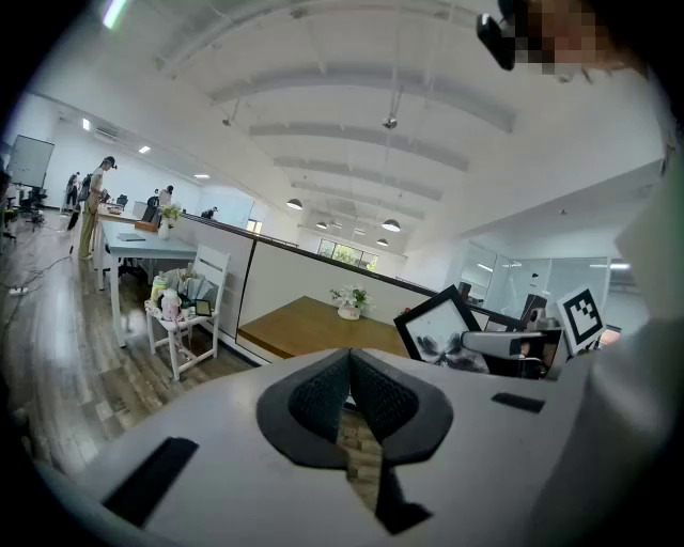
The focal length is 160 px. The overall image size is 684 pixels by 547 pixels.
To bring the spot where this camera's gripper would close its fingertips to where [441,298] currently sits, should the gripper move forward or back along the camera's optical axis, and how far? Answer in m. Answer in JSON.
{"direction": "forward", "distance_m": 0.110}

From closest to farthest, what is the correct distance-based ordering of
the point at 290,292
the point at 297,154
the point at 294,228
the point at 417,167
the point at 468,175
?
the point at 290,292 → the point at 468,175 → the point at 417,167 → the point at 297,154 → the point at 294,228

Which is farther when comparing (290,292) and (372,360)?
(290,292)

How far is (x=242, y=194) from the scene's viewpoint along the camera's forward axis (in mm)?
4234

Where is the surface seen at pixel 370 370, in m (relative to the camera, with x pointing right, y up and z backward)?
(0.015, -0.059, -0.085)

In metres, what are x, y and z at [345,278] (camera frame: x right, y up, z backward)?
(0.010, -0.050, -1.007)

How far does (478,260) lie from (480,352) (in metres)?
4.122

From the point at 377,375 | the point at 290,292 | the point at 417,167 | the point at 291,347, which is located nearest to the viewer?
the point at 377,375

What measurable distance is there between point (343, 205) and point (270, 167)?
2.788 m

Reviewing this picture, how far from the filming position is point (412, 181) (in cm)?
350.7

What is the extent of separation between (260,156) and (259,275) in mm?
4399

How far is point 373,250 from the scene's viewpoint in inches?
233.27

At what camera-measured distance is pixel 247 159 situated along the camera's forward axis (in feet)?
11.020

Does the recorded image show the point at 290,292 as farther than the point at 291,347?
Yes

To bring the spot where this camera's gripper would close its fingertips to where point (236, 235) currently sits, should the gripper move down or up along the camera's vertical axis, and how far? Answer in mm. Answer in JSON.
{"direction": "up", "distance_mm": 328}

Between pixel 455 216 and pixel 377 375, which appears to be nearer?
pixel 377 375

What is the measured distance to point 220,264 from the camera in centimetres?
96.1

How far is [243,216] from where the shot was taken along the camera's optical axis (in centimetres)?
439.5

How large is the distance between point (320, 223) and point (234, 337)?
5.510m

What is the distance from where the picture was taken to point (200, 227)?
46.53 inches

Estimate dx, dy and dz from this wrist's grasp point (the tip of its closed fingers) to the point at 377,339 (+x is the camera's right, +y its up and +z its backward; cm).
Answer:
(15.3, -27.7, -61.7)

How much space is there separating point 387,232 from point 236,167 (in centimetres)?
520.8

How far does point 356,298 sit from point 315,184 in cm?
515.0

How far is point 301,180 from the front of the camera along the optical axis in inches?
189.26

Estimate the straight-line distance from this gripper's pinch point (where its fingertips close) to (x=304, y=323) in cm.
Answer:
62.0

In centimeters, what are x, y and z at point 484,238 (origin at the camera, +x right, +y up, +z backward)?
(296.7, 66.8, -273.3)

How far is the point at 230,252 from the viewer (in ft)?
3.723
